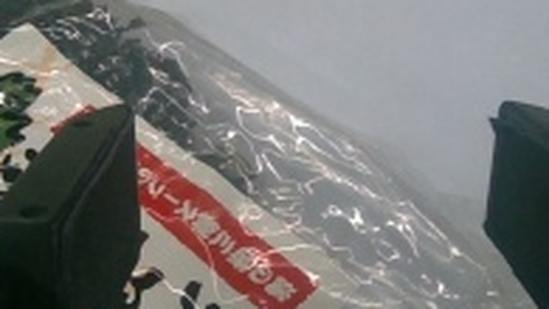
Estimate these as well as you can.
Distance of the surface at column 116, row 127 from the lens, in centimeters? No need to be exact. 9
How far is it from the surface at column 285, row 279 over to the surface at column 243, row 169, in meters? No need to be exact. 0.03
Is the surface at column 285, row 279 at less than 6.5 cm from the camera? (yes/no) No.
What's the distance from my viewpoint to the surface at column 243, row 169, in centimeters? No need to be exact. 15
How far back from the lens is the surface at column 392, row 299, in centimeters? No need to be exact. 15
